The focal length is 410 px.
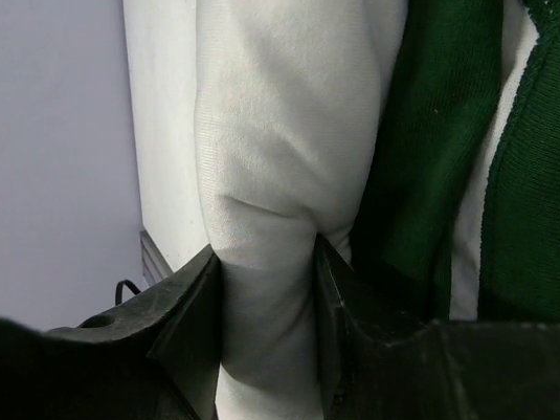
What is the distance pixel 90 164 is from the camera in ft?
1.896

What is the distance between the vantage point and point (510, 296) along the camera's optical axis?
0.322ft

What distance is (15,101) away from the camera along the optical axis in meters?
0.516

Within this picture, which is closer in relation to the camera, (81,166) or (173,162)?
(173,162)

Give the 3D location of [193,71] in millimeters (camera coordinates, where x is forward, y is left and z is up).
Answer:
(306, 65, 104)

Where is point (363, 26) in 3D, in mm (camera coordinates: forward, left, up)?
(99, -21, 45)

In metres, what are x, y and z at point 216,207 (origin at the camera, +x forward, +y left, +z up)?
(0.118, 0.018, 0.001)

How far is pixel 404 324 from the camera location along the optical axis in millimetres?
75

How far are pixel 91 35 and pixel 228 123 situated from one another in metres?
0.531

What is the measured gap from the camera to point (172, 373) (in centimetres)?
7.8

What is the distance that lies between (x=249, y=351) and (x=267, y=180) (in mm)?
54

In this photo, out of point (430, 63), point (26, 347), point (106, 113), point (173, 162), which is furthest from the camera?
point (106, 113)

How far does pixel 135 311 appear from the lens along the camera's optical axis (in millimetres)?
82

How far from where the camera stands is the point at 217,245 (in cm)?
12.2

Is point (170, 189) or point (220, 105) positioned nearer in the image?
point (220, 105)

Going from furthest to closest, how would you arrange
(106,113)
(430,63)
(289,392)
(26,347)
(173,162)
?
(106,113) → (173,162) → (289,392) → (430,63) → (26,347)

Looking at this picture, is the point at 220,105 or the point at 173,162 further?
the point at 173,162

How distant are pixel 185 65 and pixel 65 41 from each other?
1.007 feet

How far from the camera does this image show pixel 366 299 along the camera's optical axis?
0.089 meters

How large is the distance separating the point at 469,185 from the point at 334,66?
48 mm

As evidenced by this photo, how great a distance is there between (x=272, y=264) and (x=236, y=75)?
0.053 metres

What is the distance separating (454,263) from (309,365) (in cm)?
5.5

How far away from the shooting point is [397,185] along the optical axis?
4.89 inches
